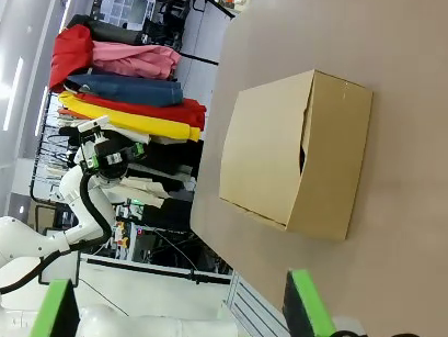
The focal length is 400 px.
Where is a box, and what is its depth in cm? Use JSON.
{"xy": [298, 127], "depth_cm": 42.6}
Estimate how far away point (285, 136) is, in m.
0.458
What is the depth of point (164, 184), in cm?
217.4
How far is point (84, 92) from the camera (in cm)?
201.3
